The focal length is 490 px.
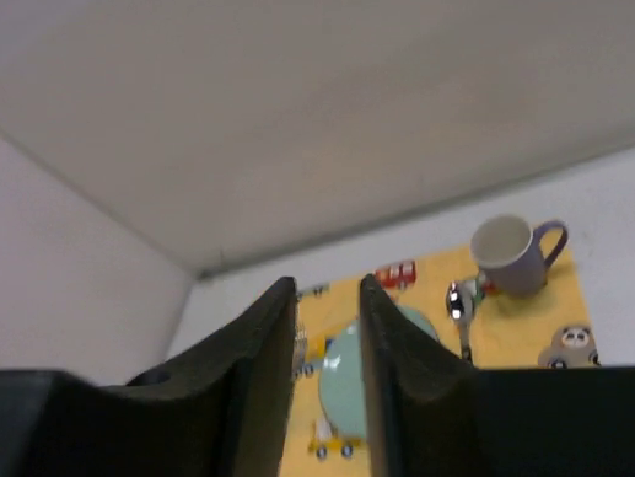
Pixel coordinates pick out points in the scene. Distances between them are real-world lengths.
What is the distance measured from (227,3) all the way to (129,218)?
559 mm

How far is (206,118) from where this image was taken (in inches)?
31.20

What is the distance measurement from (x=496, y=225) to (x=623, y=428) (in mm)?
614

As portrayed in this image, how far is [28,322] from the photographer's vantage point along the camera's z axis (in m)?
0.858

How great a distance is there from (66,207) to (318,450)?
2.175ft

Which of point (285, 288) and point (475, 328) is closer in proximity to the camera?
point (285, 288)

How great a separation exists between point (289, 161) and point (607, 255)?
50.4 cm

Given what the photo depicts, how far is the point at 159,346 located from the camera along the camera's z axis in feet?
3.443

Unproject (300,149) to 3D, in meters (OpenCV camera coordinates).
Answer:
(-0.028, -0.149, 0.810)

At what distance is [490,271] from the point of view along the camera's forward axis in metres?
0.592

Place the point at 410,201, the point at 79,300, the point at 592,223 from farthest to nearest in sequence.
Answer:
the point at 79,300, the point at 410,201, the point at 592,223

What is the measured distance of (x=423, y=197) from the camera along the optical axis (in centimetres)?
84.4

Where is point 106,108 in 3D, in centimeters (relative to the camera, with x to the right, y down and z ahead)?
(-34.9, -21.5, 81.4)

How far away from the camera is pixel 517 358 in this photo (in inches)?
23.30

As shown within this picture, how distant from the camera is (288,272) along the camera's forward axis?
3.159 feet

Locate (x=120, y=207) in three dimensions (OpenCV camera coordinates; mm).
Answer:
(-402, -65, 1014)

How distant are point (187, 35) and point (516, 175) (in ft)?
1.789

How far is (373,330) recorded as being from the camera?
0.101 m

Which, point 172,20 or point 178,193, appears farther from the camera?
point 178,193

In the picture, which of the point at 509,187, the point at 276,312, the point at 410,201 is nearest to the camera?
the point at 276,312

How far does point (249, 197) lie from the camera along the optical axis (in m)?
0.923

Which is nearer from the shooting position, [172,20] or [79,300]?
[172,20]

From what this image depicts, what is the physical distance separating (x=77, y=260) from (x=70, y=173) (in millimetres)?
168
